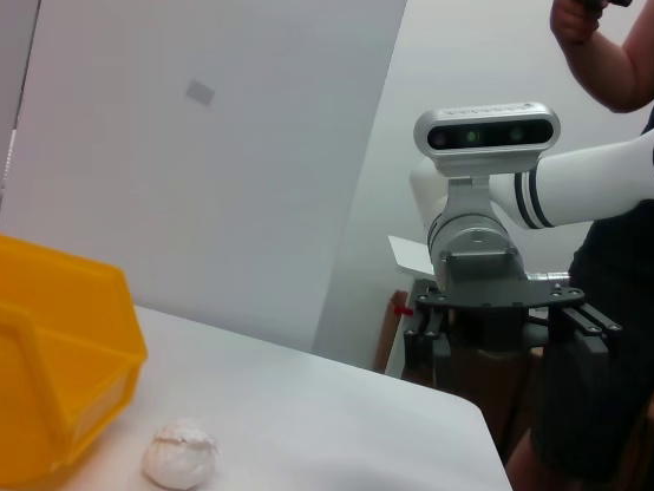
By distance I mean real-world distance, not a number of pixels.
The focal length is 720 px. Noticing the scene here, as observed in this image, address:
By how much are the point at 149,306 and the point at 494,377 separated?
1.935 m

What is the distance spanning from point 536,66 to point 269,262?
218.9 cm

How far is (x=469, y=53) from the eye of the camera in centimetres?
273.5

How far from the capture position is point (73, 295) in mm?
533

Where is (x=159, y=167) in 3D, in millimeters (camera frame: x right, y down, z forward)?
(-195, -92, 837)

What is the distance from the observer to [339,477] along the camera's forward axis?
56.5 centimetres

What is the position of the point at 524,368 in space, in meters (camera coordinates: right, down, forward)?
(0.700, 0.438, 2.584)

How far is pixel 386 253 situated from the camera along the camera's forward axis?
289.1 centimetres

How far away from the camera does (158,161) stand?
83.6 cm

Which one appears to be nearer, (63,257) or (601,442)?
(63,257)

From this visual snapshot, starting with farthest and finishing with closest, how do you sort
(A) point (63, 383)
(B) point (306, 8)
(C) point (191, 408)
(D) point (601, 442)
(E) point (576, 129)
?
(E) point (576, 129), (D) point (601, 442), (B) point (306, 8), (C) point (191, 408), (A) point (63, 383)

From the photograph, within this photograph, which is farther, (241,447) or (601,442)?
(601,442)

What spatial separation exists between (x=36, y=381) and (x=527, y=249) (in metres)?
2.666

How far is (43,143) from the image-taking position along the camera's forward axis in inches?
32.70

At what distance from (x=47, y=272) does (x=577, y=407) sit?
3.318 ft

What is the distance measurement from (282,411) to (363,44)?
41.8 centimetres

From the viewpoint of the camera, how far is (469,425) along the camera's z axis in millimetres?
745

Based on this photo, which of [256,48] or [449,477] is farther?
[256,48]

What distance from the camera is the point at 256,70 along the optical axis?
32.12 inches

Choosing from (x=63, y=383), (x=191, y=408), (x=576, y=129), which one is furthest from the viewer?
(x=576, y=129)

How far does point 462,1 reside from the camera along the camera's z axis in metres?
2.705

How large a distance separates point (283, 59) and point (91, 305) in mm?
400

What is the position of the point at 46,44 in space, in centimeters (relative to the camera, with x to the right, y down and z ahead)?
(-31.5, -22.7, 80.7)
